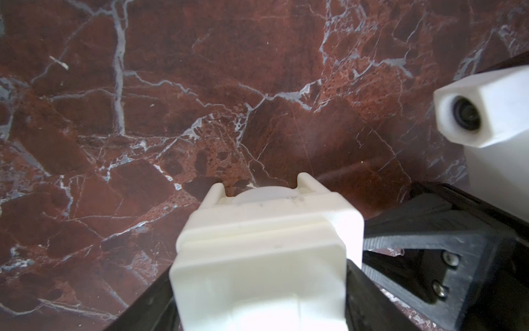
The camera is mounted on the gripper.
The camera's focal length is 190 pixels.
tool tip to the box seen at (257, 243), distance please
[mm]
24

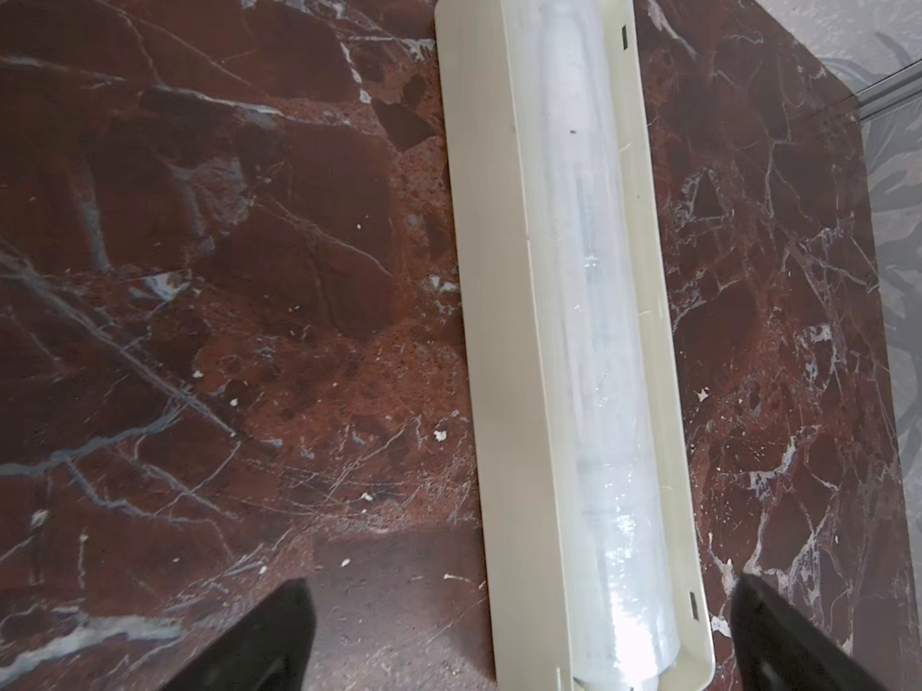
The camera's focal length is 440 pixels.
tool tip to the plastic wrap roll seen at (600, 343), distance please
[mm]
109

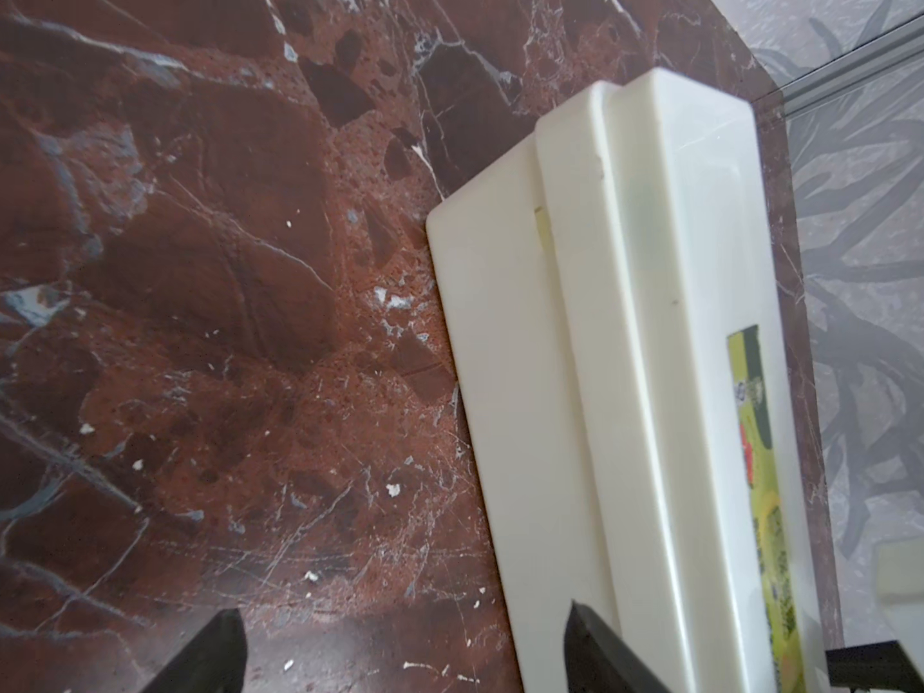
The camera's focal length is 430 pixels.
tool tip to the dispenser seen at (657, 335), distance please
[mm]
98

